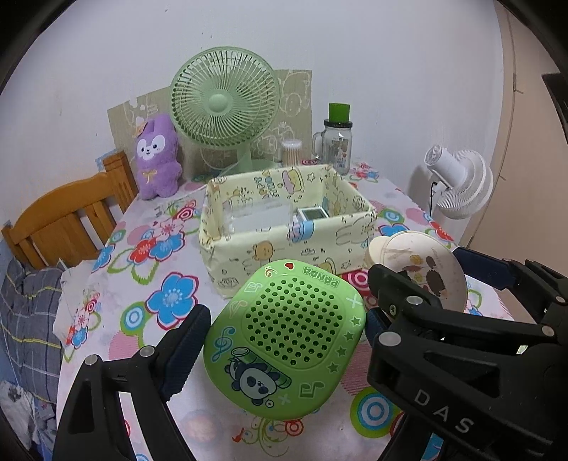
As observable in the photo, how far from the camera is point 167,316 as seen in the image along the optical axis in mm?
245

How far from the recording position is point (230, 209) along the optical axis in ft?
1.118

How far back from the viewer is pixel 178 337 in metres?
0.080

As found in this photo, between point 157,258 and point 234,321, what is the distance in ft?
0.961

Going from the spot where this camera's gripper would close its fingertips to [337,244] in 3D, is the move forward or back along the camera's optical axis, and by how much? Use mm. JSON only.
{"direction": "forward", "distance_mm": 112}

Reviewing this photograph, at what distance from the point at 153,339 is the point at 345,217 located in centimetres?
27.2

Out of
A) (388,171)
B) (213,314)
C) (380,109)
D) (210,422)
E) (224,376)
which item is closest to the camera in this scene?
(224,376)

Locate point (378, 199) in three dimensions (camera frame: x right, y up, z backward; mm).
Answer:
(203, 108, -443)

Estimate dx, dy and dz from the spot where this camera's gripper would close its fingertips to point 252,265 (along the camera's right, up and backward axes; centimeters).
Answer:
(-3.4, 1.6, -9.5)

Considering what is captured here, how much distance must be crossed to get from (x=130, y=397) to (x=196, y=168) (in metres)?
0.591

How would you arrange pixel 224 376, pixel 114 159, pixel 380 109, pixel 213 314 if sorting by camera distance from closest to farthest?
1. pixel 224 376
2. pixel 213 314
3. pixel 114 159
4. pixel 380 109

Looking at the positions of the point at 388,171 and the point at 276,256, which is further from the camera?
the point at 388,171

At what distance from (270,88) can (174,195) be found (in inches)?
13.87

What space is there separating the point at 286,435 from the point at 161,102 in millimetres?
714

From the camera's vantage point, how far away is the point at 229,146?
399 millimetres

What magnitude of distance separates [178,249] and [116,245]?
0.174 m

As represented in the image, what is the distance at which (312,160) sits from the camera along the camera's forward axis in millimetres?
620

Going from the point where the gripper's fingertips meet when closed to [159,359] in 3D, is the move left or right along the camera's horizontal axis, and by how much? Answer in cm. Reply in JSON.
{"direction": "left", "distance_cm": 4.9}

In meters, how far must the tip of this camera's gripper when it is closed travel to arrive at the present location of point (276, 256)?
0.100

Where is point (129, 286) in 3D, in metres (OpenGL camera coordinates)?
(-0.252, -0.062, -0.281)

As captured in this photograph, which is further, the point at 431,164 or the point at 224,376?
the point at 431,164

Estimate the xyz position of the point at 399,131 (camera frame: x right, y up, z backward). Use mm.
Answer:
(405, 416, -623)

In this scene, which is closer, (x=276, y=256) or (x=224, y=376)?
(x=224, y=376)

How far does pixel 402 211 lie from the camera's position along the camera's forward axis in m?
0.404

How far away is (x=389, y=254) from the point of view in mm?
129

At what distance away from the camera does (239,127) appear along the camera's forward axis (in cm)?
35.1

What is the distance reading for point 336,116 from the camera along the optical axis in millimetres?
441
